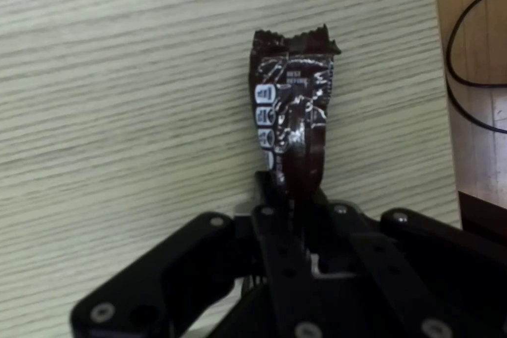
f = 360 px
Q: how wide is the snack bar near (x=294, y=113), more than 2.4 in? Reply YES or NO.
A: NO
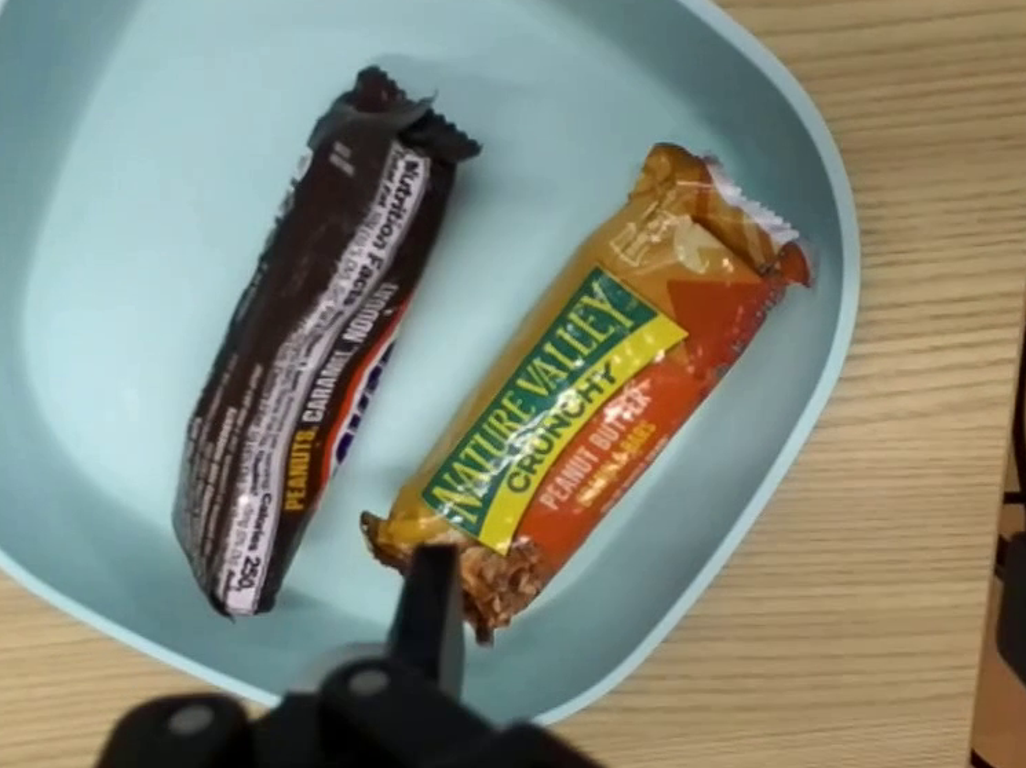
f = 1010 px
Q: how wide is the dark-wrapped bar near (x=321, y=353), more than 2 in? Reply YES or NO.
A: NO
